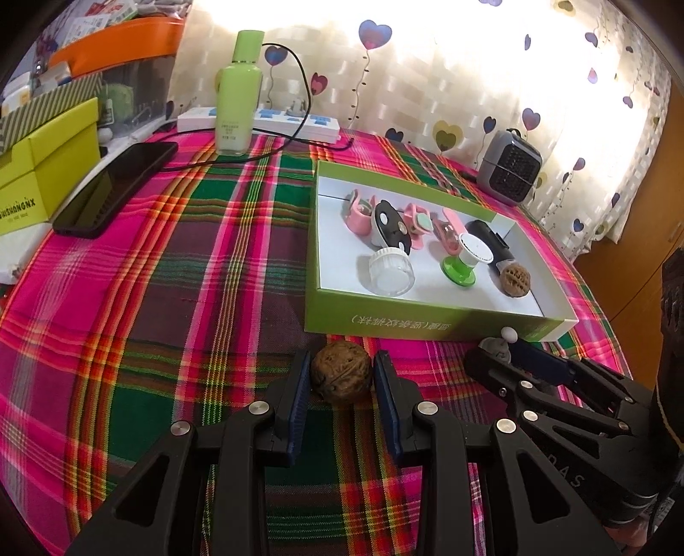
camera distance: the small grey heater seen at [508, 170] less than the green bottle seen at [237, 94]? no
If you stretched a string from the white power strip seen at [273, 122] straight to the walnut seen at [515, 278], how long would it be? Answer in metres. 0.357 m
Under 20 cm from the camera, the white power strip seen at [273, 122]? no
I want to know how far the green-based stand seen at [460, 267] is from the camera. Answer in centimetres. 19.7 cm
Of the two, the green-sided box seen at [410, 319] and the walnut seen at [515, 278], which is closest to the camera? the green-sided box
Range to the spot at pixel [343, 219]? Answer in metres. 0.214 m
